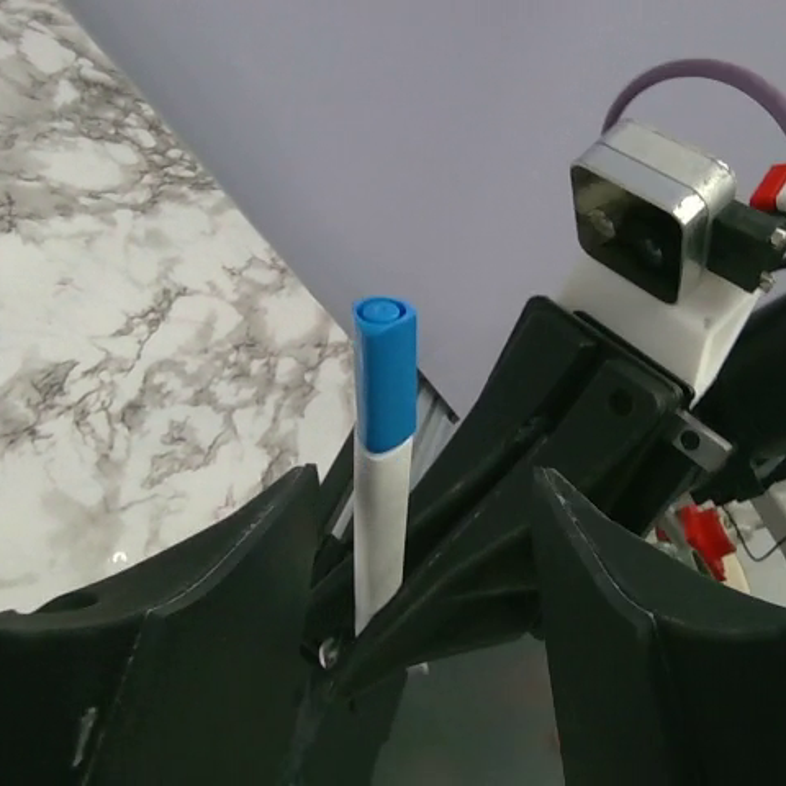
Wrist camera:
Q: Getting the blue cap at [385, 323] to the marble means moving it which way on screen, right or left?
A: left
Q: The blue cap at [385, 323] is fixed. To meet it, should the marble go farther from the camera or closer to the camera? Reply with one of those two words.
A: closer
